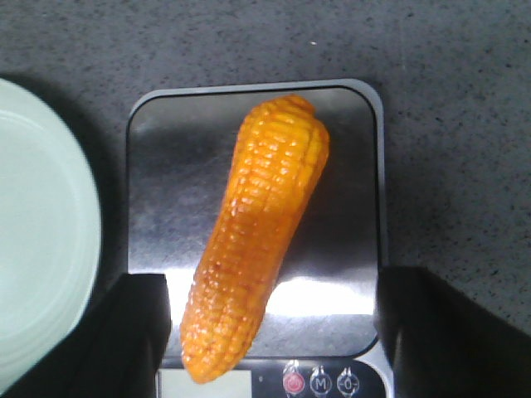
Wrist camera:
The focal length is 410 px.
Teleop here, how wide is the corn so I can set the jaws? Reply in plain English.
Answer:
The corn measures 3 centimeters across.
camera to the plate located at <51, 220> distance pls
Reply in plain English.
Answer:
In this image, the depth of the plate located at <51, 220> is roughly 26 centimeters.
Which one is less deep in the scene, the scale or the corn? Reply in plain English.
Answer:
When the scale and the corn are compared by distance to the camera, the closer is the corn.
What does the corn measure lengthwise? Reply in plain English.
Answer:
Lengthwise, the corn comes in at around 14 centimeters.
